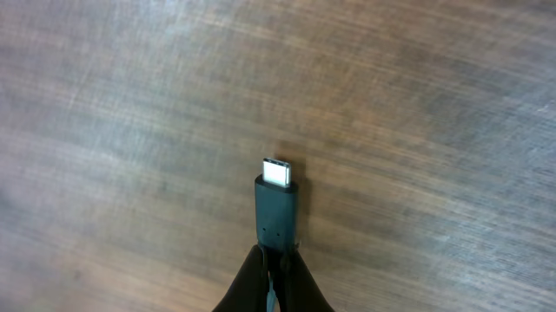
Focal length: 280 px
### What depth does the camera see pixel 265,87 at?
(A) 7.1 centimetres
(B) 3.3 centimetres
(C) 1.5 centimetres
A

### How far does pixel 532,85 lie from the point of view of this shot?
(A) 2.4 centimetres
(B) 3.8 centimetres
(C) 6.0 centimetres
C

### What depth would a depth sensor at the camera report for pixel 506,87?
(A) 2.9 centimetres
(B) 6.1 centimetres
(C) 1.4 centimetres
B

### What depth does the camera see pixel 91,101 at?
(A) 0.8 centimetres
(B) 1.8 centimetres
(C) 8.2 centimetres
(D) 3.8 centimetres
C

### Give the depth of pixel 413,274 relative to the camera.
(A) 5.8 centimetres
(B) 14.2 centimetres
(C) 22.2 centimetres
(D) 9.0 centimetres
D

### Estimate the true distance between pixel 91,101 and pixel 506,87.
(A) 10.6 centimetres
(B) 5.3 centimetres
A

